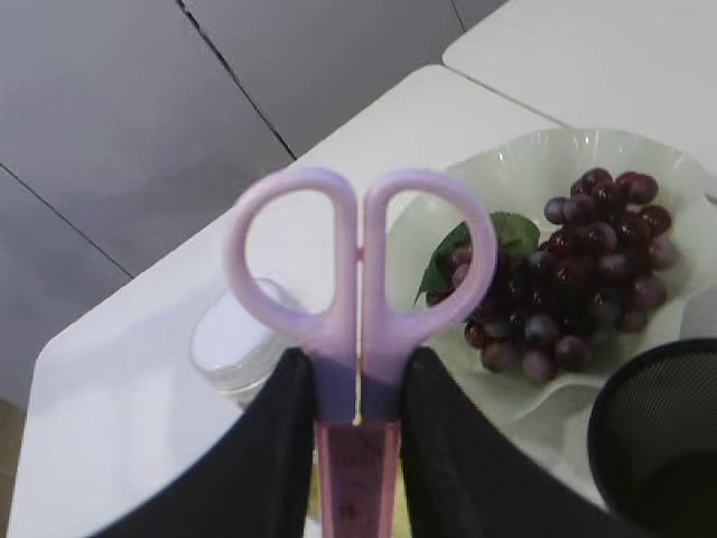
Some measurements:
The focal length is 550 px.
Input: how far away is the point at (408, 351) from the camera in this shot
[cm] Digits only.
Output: 11.1
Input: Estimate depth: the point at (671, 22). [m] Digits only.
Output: 0.517
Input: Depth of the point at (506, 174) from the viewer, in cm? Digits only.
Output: 43.2
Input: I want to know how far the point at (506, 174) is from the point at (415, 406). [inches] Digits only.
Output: 14.2
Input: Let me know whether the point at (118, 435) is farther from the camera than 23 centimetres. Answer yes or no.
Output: yes
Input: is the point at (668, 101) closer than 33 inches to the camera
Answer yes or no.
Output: yes
